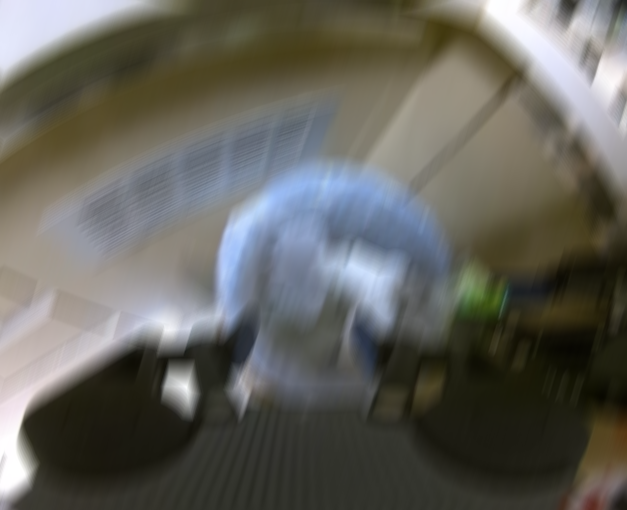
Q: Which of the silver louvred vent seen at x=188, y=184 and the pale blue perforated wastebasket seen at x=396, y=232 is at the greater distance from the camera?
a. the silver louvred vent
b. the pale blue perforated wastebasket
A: b. the pale blue perforated wastebasket
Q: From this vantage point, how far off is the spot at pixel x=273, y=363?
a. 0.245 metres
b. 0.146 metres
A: a. 0.245 metres
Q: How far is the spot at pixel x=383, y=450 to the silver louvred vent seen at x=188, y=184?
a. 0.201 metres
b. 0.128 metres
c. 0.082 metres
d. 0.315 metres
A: a. 0.201 metres
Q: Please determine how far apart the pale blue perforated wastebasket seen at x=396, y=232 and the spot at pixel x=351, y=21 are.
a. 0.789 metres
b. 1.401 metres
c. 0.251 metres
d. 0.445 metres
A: c. 0.251 metres
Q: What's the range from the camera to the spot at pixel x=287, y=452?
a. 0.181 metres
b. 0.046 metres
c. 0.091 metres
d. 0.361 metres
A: b. 0.046 metres
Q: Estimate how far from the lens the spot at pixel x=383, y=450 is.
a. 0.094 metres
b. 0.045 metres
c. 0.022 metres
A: b. 0.045 metres
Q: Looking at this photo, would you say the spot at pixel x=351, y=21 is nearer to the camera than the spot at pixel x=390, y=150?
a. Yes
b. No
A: a. Yes
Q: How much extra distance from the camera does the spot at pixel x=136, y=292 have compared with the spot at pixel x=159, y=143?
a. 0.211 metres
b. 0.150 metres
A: b. 0.150 metres
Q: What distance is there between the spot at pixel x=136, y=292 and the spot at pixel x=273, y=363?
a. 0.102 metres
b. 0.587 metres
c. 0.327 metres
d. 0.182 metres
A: d. 0.182 metres
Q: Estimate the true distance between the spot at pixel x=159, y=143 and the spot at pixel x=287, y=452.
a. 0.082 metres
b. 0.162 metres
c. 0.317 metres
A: b. 0.162 metres
